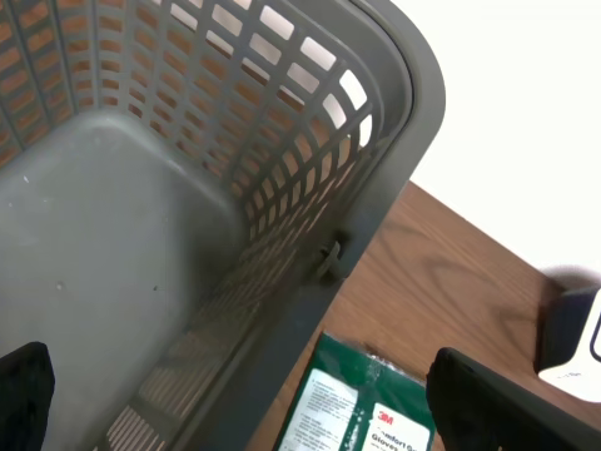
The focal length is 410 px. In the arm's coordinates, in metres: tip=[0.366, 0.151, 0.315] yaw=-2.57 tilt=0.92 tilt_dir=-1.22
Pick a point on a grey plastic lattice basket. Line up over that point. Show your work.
Grey plastic lattice basket: at (143, 155)
Where the gripper would land: (144, 399)
Offset right in the image ≈ -0.029 m
Offset up in the image ≈ 0.256 m
Image right, in the arm's axes = (cos(yaw), sin(yaw)) = (cos(-2.57), sin(-2.57)) = (-0.841, -0.541)
Image up, in the arm's axes = (-sin(yaw), cos(yaw)) = (0.541, -0.841)
Move = offset right × image right + offset up × image up = -0.029 × (-0.841, -0.541) + 0.256 × (0.541, -0.841) = (0.163, -0.200) m
Target = tip + move = (0.366, 0.151) + (0.163, -0.200) = (0.529, -0.049) m
Distance to move = √(0.163² + (-0.200)²) = 0.258 m
Lined up before moving (within 0.02 m)? 0.258 ≥ 0.02, so no
